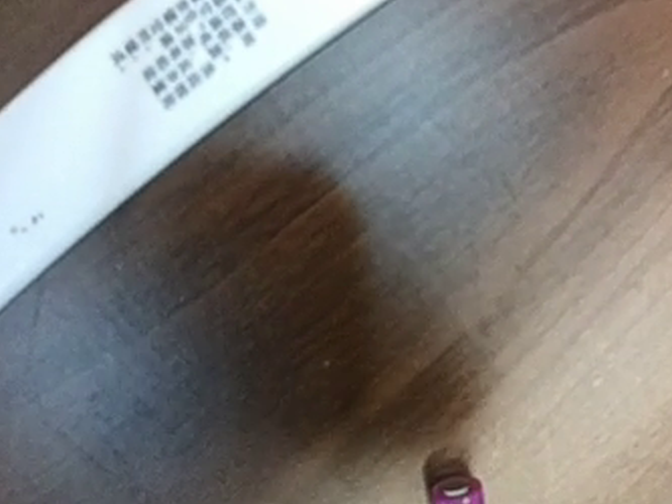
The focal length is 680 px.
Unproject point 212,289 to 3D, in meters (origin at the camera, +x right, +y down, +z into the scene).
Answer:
(-0.023, 0.007, 0.127)

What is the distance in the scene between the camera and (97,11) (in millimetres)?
121

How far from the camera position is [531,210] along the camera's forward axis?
126mm

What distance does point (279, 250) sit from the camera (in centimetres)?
12.6

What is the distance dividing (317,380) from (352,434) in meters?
0.013

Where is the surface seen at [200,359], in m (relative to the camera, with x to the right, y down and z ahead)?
(-0.026, 0.021, 0.129)

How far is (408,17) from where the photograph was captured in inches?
4.78

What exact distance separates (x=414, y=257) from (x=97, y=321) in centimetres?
6.3

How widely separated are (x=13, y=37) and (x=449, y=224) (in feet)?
0.308

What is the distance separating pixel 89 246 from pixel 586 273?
0.097 m

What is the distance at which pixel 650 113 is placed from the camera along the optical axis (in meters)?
0.124

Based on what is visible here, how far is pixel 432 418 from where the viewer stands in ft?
0.429

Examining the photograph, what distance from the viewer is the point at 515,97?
4.86 inches

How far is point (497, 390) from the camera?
13.0 cm

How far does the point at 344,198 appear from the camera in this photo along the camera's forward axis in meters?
0.125

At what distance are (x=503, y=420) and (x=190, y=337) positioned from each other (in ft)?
0.208

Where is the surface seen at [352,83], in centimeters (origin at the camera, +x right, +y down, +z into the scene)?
(0.3, -3.1, 12.3)

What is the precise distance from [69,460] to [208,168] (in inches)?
2.66
